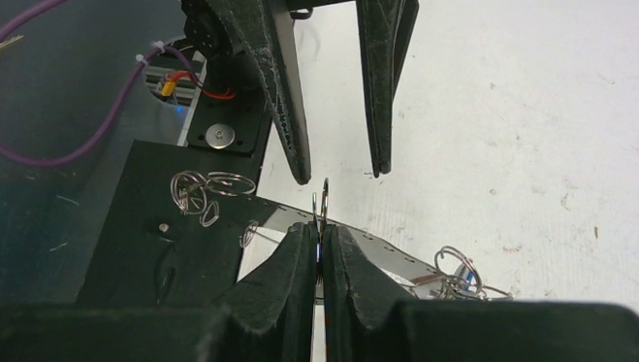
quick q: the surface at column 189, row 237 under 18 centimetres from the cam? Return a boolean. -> False
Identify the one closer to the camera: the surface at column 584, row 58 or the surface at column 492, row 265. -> The surface at column 492, row 265.
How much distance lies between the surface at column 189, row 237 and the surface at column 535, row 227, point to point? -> 34.0 centimetres.
